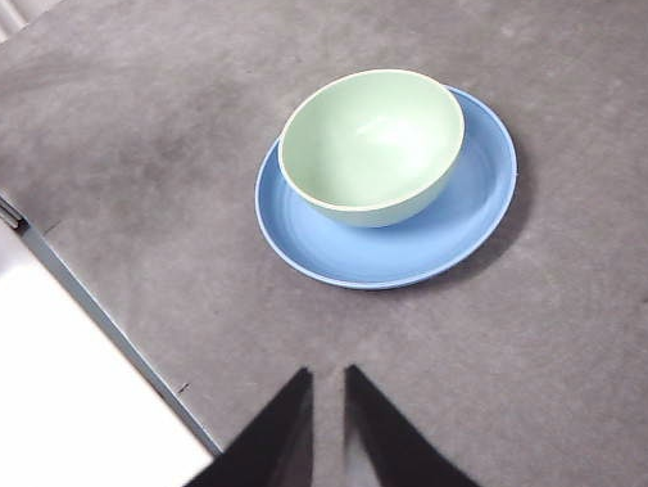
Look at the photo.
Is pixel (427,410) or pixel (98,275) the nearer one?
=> pixel (427,410)
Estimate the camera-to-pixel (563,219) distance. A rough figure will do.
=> about 407 millimeters
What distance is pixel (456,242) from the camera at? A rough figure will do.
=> about 410 millimeters
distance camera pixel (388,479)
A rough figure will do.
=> about 78 millimeters
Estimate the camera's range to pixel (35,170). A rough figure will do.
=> about 572 millimeters
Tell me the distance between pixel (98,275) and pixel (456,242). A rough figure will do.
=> about 292 millimeters
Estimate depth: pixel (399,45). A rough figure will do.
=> about 548 millimeters
